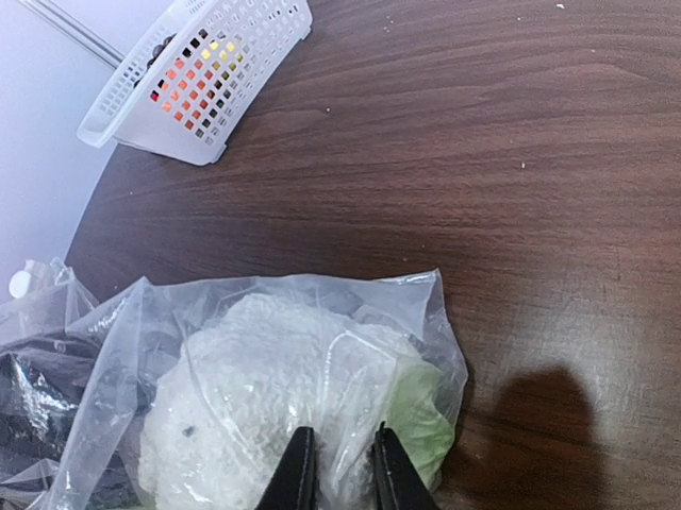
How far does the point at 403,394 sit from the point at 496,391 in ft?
0.141

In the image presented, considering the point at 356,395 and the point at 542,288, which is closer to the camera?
the point at 356,395

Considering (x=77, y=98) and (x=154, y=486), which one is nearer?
(x=154, y=486)

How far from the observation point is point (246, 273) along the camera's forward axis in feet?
0.734

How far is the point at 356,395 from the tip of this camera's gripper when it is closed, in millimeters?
15

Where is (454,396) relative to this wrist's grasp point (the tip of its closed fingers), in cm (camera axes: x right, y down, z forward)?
(4.0, 0.1, 3.4)

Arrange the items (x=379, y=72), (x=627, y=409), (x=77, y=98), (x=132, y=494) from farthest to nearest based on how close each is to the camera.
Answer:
(x=77, y=98)
(x=379, y=72)
(x=132, y=494)
(x=627, y=409)

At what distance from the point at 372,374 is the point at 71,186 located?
2.555ft

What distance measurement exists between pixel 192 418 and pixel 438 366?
98mm

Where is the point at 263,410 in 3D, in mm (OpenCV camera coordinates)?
(-28, 53, 111)

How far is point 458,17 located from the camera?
215 mm

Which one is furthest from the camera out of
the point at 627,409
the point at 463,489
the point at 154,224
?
the point at 154,224

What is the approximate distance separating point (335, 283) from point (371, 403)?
8.7cm

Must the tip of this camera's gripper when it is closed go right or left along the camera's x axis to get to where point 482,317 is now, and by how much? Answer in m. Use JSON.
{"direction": "right", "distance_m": 0.053}

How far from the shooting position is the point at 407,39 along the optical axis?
23.4cm

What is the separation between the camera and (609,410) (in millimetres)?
95

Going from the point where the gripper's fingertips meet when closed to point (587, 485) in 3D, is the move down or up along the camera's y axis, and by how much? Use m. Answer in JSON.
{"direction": "down", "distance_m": 0.026}

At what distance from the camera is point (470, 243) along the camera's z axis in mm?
151

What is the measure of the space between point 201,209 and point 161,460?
0.213 meters

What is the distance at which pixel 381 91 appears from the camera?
224 millimetres

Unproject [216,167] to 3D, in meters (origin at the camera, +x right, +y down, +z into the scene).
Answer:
(-0.116, -0.077, 0.305)

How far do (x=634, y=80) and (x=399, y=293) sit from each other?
0.166m

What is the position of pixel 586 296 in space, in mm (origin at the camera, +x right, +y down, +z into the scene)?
(91, 17, 115)

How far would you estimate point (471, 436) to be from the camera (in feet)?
0.390

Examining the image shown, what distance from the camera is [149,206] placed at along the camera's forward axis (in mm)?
366

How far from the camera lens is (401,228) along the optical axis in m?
0.173

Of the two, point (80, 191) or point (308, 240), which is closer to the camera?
point (308, 240)
